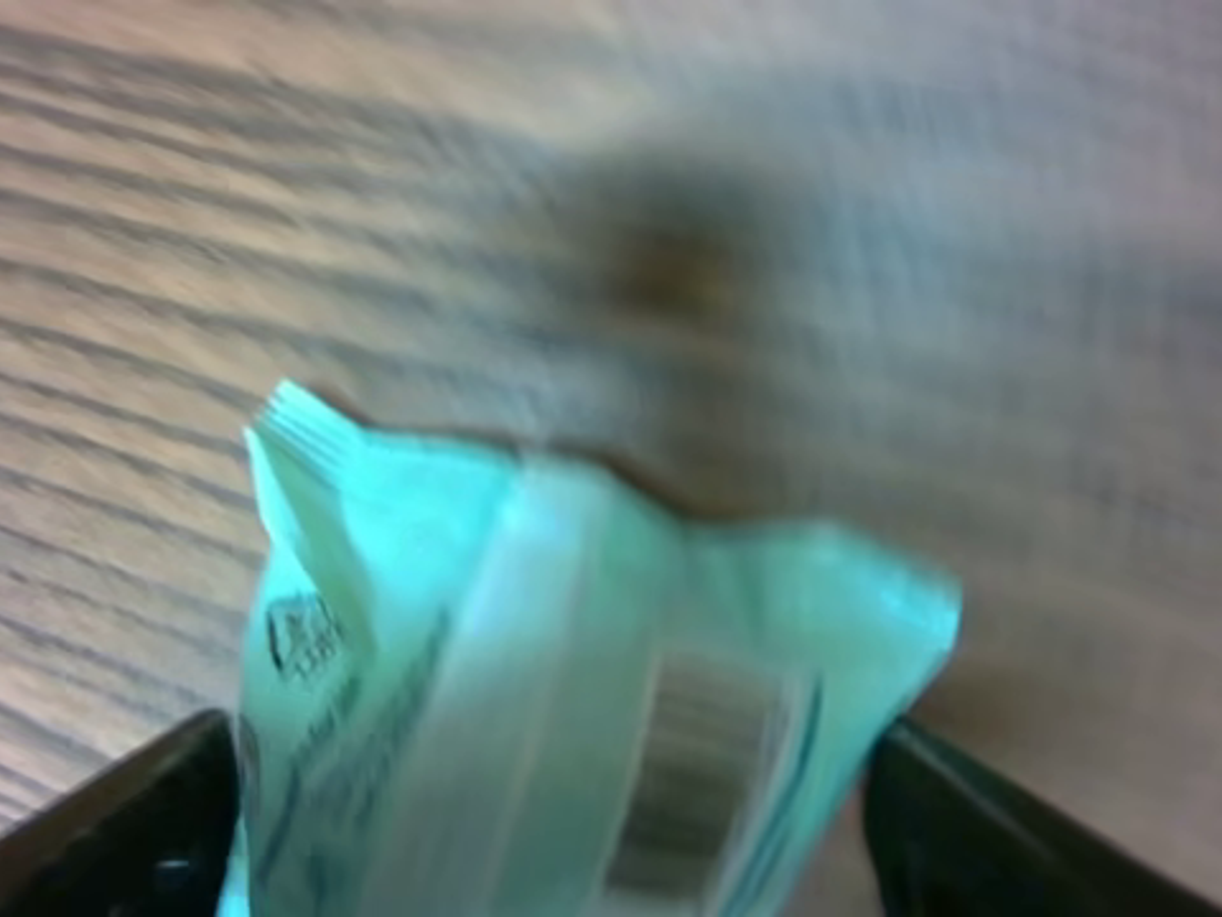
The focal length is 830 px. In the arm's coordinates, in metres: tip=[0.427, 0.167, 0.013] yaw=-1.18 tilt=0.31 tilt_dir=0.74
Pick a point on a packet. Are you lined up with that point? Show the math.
Packet: pixel (574, 691)
Where the gripper would land: (555, 716)
Offset right in the image: about 0.002 m
Offset up in the image: about 0.003 m
Image right, in the arm's axes = (cos(yaw), sin(yaw)) = (cos(-1.18), sin(-1.18)) = (0.381, -0.925)
Image up, in the arm's axes = (-sin(yaw), cos(yaw)) = (0.925, 0.381)
Move = offset right * image right + offset up * image up = 0.002 * (0.381, -0.925) + 0.003 * (0.925, 0.381) = (0.004, -0.001) m
Target = tip + move = (0.427, 0.167) + (0.004, -0.001) = (0.431, 0.166) m
Length of the move = sqrt(0.004^2 + (-0.001)^2) = 0.004 m
Lined up (within 0.02 m)? 0.004 < 0.02, so yes
